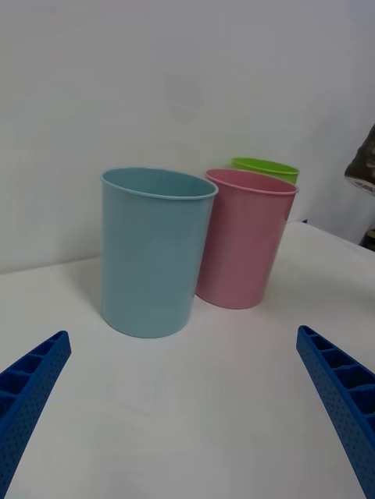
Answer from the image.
Query: Is the light blue bin at (152, 238) skinnier than 93 mm? Yes or no?
Result: no
Query: Which way along the image's horizontal axis does the pink bin at (248, 222) need to go to meet the light blue bin at (152, 238)? Reply with left or right.
Result: left
